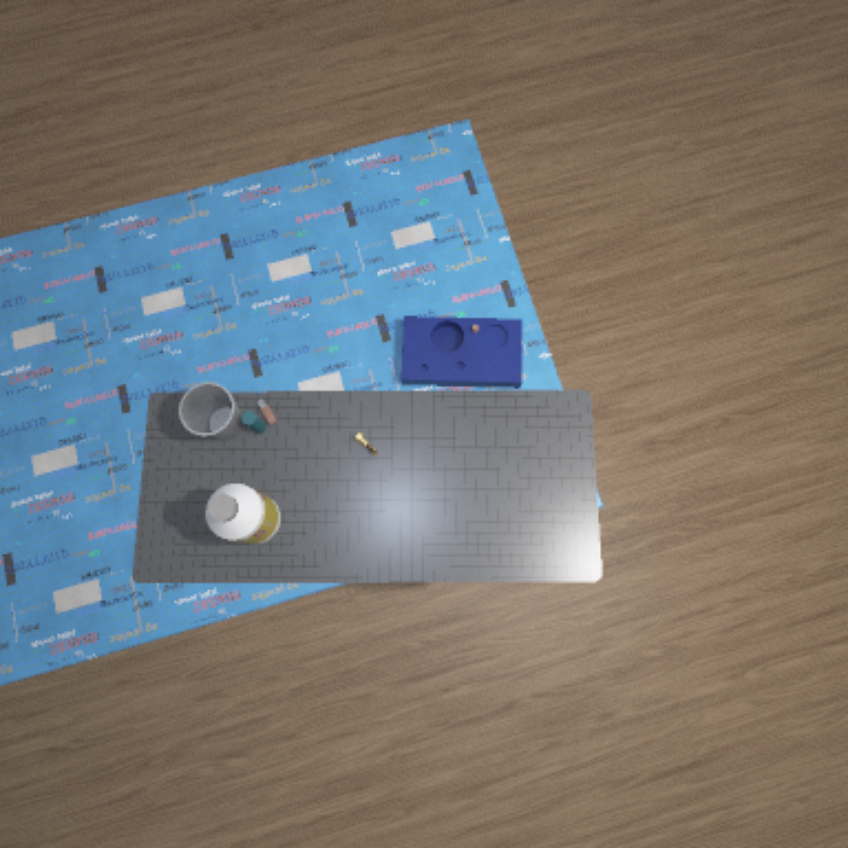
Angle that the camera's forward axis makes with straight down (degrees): 13
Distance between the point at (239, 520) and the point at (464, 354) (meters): 0.368
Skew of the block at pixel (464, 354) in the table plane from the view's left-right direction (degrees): 2
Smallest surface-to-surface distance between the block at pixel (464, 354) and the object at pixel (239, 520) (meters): 0.235
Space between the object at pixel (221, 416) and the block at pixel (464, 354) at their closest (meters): 0.219
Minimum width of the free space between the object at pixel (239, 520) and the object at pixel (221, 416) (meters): 0.072
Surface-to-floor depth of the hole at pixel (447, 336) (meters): 0.022
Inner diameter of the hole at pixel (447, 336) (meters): 0.046
